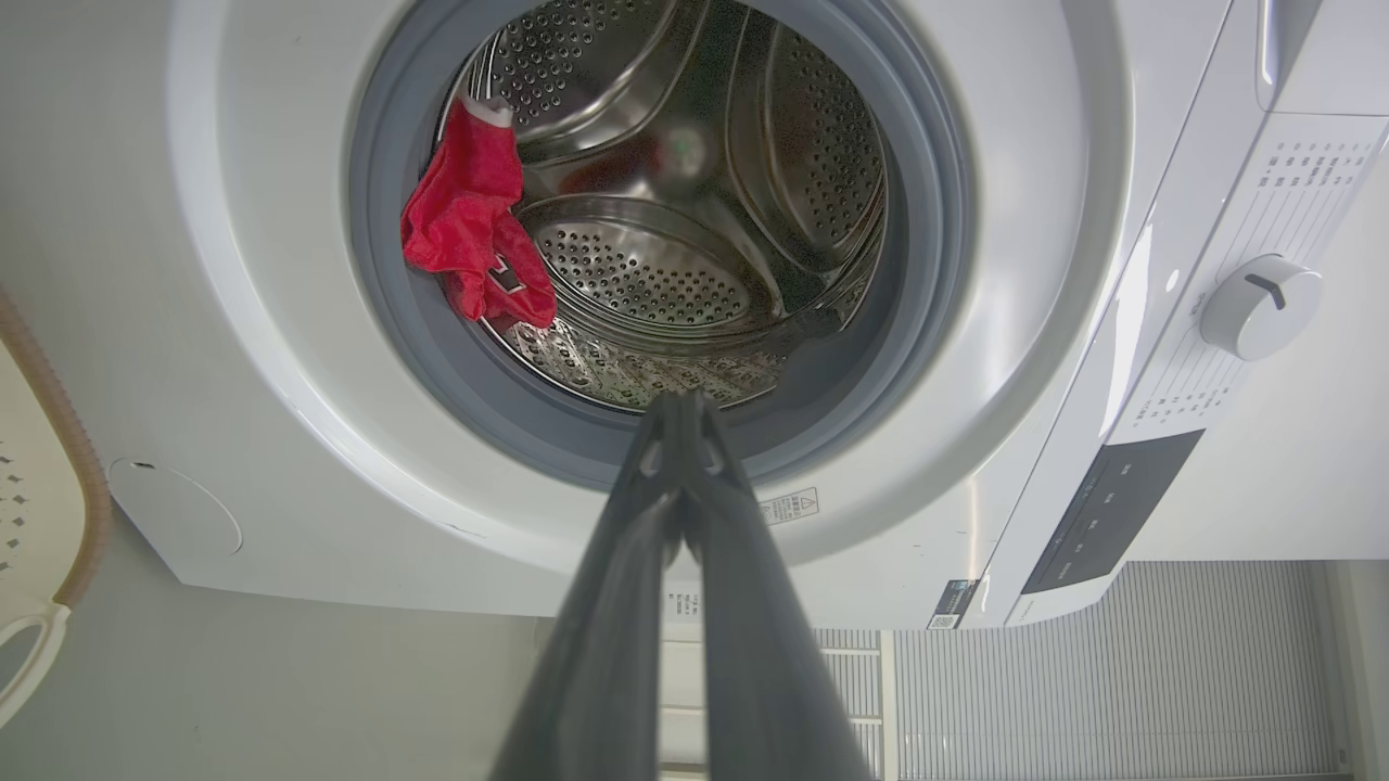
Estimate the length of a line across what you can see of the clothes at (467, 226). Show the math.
Real size: about 14.4 cm
Endpoints: (444, 125), (490, 320)
Size in pixels = sqrt((490 - 444)^2 + (320 - 125)^2) = 200 px
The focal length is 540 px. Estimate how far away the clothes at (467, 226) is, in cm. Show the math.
Depth = focal length * real size / size in pixels = 540 * 14.4 / 200 = 38.9 cm
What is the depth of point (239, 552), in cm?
44.5
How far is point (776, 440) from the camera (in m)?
0.383
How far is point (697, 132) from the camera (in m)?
0.625
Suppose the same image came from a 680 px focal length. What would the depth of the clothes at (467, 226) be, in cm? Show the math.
Depth = focal length * real size / size in pixels = 680 * 14.4 / 200 = 49.0 cm
